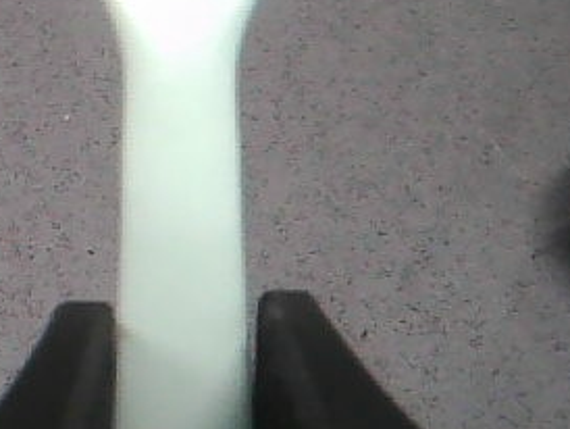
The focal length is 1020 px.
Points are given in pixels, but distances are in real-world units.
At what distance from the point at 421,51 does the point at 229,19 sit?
0.607m

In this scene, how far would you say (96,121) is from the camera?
62.6cm

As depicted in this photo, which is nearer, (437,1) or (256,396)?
(256,396)

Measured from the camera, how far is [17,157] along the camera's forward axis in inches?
23.51

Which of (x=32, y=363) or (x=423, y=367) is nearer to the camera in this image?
(x=32, y=363)

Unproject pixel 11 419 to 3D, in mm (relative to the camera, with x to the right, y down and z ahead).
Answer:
(-23, 17, 88)

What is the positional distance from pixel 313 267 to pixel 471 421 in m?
0.114

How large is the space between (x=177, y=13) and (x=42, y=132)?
502 millimetres

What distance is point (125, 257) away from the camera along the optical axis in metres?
0.116

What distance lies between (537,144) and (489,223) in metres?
0.080

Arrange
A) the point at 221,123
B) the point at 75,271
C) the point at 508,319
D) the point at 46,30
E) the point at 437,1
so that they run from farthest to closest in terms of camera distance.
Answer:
the point at 437,1, the point at 46,30, the point at 508,319, the point at 75,271, the point at 221,123

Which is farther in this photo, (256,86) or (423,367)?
(256,86)

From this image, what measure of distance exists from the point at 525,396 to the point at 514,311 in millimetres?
51

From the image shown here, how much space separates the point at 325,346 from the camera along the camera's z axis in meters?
0.102

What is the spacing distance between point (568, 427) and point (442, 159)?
0.178m

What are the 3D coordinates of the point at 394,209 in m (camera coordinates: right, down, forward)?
(0.065, -0.004, 0.630)

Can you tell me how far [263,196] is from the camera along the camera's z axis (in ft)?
2.023

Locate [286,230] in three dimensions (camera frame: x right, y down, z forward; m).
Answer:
(0.001, 0.009, 0.605)

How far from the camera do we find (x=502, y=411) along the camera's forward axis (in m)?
0.563

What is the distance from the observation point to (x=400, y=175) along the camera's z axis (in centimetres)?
64.7

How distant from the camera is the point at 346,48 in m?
0.709

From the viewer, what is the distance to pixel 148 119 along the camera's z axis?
0.122 meters

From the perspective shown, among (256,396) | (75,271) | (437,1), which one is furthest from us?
(437,1)
